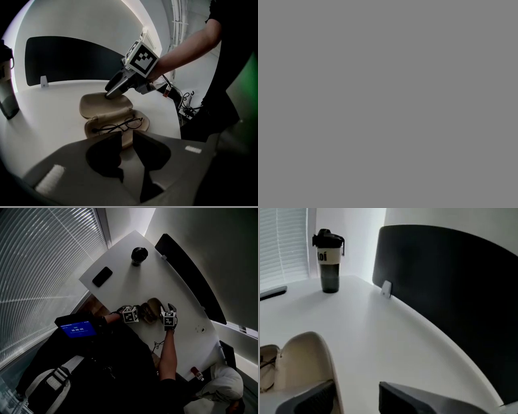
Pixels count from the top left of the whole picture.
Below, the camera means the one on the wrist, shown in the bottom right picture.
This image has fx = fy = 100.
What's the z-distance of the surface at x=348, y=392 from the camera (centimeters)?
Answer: 10.4 cm
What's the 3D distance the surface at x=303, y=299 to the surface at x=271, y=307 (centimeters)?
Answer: 11.5 cm
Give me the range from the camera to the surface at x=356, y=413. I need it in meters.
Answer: 0.084 m
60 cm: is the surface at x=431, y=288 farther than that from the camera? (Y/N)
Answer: N
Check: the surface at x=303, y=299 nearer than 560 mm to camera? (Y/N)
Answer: Y
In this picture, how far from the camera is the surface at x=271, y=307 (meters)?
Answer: 0.183 m
